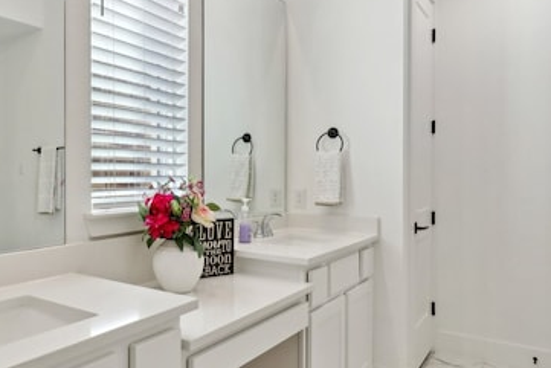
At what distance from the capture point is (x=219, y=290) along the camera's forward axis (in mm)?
1775

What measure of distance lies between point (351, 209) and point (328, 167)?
27 centimetres

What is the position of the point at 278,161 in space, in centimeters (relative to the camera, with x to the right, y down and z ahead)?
(0, -13, 285)

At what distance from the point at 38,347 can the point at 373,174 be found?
2148 millimetres

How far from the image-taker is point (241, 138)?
2.47m

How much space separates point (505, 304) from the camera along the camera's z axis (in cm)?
322

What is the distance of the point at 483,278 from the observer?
327 centimetres

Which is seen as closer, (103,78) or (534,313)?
(103,78)

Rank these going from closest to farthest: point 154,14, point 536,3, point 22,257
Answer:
point 22,257 < point 154,14 < point 536,3

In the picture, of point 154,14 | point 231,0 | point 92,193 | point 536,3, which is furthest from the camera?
point 536,3

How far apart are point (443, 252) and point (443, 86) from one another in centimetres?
106

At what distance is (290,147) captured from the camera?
296 cm

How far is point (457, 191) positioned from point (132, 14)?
2371 mm

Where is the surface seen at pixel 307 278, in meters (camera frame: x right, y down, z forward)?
(0.11, 0.37, 1.94)

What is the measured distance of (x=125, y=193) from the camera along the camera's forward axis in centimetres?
176

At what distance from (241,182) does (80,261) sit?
109 cm

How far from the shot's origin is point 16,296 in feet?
3.86

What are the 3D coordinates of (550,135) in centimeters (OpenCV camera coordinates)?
(154, -28, 310)

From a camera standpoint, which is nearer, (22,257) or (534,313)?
(22,257)

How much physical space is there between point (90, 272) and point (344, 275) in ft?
3.86

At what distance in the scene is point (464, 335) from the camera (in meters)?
3.30

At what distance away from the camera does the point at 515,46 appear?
3.15 meters

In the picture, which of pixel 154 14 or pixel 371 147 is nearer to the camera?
pixel 154 14
